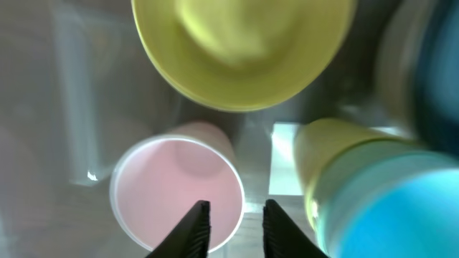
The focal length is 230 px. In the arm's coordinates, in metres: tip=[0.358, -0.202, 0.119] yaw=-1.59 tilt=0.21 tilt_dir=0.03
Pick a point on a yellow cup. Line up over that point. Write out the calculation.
Yellow cup: pixel (328, 136)
Going straight down, the gripper lands at: (231, 133)
Error right in the picture ~ 0.065 m
Error up in the picture ~ 0.014 m
Picture right, in the arm's axes = (cos(yaw), sin(yaw)) = (cos(-1.59), sin(-1.59)) = (-0.019, -1.000)
Picture up, in the arm's axes = (-sin(yaw), cos(yaw)) = (1.000, -0.019)
Move = error right * picture right + error up * picture up = 0.065 * (-0.019, -1.000) + 0.014 * (1.000, -0.019) = (0.013, -0.065) m
New position = tip + move = (0.358, -0.202) + (0.013, -0.065) = (0.371, -0.267) m
Length of the move = sqrt(0.013**2 + (-0.065)**2) = 0.066 m
Lined up already (within 0.02 m)? 0.066 >= 0.02, so no
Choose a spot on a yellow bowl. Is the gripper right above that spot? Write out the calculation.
Yellow bowl: pixel (228, 89)
Going straight down, the gripper lands at: (231, 133)
Error right in the picture ~ -0.003 m
Error up in the picture ~ 0.043 m
Picture right, in the arm's axes = (cos(yaw), sin(yaw)) = (cos(-1.59), sin(-1.59)) = (-0.019, -1.000)
Picture up, in the arm's axes = (-sin(yaw), cos(yaw)) = (1.000, -0.019)
Move = error right * picture right + error up * picture up = -0.003 * (-0.019, -1.000) + 0.043 * (1.000, -0.019) = (0.043, 0.002) m
New position = tip + move = (0.358, -0.202) + (0.043, 0.002) = (0.401, -0.200) m
Length of the move = sqrt(0.043**2 + 0.002**2) = 0.043 m
Lined up (within 0.02 m)? 0.043 >= 0.02, so no
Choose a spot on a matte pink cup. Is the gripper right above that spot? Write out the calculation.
Matte pink cup: pixel (176, 171)
Going straight down, the gripper lands at: (231, 133)
Error right in the picture ~ -0.051 m
Error up in the picture ~ -0.035 m
Picture right, in the arm's axes = (cos(yaw), sin(yaw)) = (cos(-1.59), sin(-1.59)) = (-0.019, -1.000)
Picture up, in the arm's axes = (-sin(yaw), cos(yaw)) = (1.000, -0.019)
Move = error right * picture right + error up * picture up = -0.051 * (-0.019, -1.000) + (-0.035) * (1.000, -0.019) = (-0.034, 0.052) m
New position = tip + move = (0.358, -0.202) + (-0.034, 0.052) = (0.324, -0.150) m
Length of the move = sqrt((-0.034)**2 + 0.052**2) = 0.062 m
Lined up (within 0.02 m)? 0.062 >= 0.02, so no
